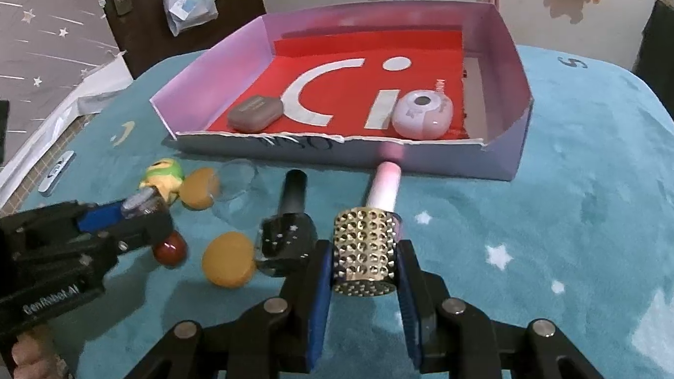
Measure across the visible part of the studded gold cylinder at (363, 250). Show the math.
True size ≈ 2.3 cm
Endpoints: (334, 249), (394, 253)
Apparent size = √((394 - 334)² + (253 - 249)²) = 60 px
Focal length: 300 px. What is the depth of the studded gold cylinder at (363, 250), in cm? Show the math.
Distance = focal length · true size / apparent size = 300 · 2.3 / 60 = 11.5 cm
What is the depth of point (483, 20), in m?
0.304
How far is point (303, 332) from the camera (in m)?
0.069
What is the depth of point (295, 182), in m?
0.206
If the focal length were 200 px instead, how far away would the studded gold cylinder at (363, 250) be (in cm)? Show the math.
Distance = focal length · true size / apparent size = 200 · 2.3 / 60 = 7.7 cm
